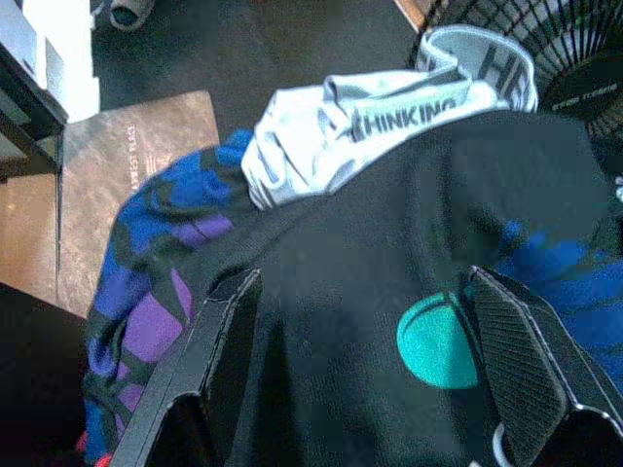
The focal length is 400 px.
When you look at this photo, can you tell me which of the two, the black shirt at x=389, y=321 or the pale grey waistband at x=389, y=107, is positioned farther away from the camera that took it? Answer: The pale grey waistband
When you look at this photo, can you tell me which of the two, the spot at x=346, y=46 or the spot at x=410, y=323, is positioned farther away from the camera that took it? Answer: The spot at x=346, y=46
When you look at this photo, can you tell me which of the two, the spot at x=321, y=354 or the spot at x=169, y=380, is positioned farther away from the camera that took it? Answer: The spot at x=321, y=354
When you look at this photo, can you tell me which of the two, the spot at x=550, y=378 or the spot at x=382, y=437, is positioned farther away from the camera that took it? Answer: The spot at x=382, y=437
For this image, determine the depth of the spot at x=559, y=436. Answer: ~68 millimetres
